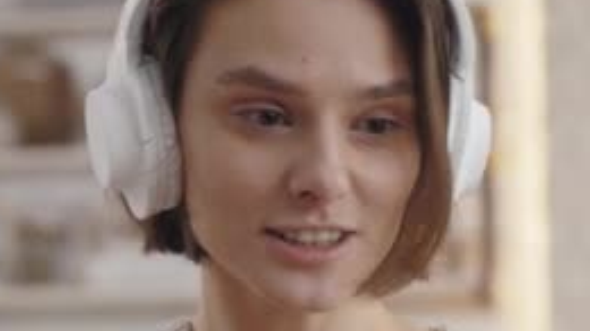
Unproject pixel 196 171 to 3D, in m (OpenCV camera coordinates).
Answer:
(-0.06, 0.00, 0.97)

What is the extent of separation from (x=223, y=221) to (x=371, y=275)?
10 cm

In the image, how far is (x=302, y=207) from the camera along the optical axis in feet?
2.99

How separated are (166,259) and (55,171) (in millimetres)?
294

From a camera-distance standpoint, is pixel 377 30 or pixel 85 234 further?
pixel 85 234

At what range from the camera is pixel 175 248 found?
1081 mm

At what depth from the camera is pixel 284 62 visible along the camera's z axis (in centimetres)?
91

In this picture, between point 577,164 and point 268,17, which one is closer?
point 268,17

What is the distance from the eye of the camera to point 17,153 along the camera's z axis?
324 cm

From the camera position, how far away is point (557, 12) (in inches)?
119

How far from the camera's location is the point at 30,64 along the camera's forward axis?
10.6ft

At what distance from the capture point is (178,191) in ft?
3.33

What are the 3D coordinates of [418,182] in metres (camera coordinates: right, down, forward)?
(0.07, 0.01, 0.95)

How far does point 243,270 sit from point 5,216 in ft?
7.81

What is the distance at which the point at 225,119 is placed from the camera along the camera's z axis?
37.0 inches

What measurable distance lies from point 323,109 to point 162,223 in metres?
0.20

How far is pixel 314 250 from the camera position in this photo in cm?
92

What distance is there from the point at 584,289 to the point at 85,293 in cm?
90

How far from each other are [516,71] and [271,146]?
7.25 feet

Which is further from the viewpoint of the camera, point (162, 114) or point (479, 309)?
point (479, 309)

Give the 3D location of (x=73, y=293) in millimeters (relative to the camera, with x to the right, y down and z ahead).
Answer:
(-401, 233, 3142)
